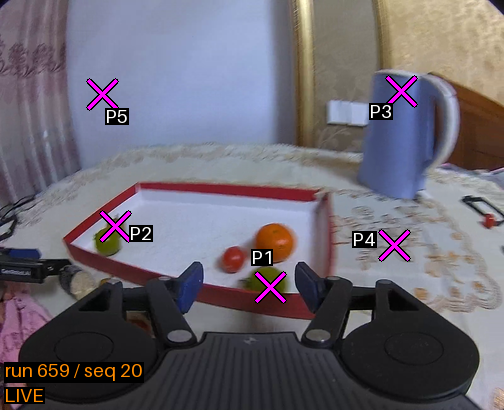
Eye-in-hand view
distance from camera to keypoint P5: 0.954 m
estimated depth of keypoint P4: 0.262 m
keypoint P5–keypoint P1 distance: 1.293 m
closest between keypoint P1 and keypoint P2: keypoint P1
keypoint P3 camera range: 0.303 m
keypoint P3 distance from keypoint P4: 0.262 m
